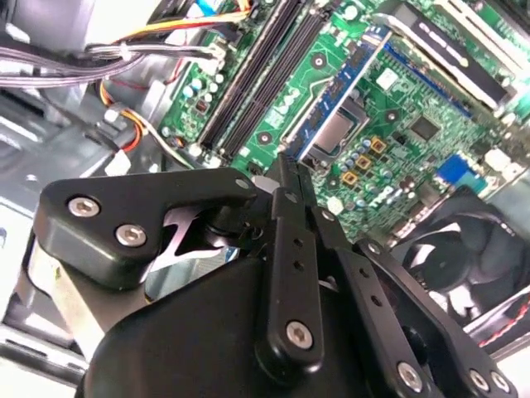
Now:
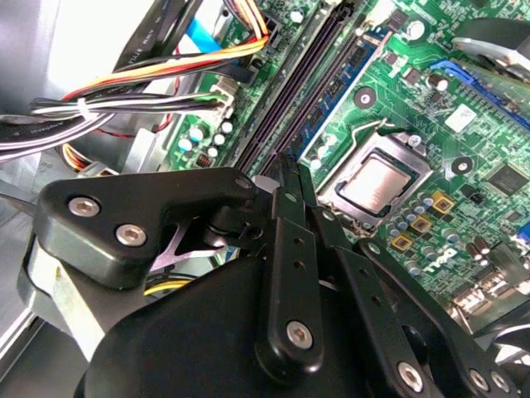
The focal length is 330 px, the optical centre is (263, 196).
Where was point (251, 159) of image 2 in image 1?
[236, 106]
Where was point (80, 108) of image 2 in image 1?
[122, 49]
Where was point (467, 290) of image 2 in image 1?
[403, 223]
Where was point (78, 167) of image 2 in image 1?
[108, 103]
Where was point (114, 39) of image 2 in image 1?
[139, 13]
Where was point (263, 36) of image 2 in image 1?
[246, 9]
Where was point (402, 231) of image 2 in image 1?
[349, 168]
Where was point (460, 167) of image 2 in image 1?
[389, 117]
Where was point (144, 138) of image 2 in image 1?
[156, 90]
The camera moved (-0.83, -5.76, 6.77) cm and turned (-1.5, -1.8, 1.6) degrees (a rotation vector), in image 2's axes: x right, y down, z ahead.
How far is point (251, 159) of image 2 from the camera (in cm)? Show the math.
Same point in image 1: (236, 106)
Lens distortion: small
Without the rotation = (236, 106) rotated by (1.5, 1.8, -1.6) degrees = (244, 98)
Shift in y = 98 - 159 = -61 px
Pixels from centre = 98 - 196 = -98 px
Depth = (focal length * move down - pixels from centre * move ahead) / shift = (330 * (-5.76) - (-98) * 6.77) / (-61) = (-1900.8 - (-663.46)) / (-61) = -1237.34 / (-61) = 20.3 cm
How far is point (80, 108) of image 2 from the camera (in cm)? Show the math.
Same point in image 1: (122, 49)
Lens distortion: small
Without the rotation = (122, 49) rotated by (1.5, 1.8, -1.6) degrees = (128, 44)
Shift in y = 44 - 108 = -64 px
Pixels from centre = 44 - 196 = -152 px
Depth = (focal length * move down - pixels from centre * move ahead) / shift = (330 * (-5.76) - (-152) * 6.77) / (-64) = (-1900.8 - (-1029.04)) / (-64) = -871.76 / (-64) = 13.6 cm
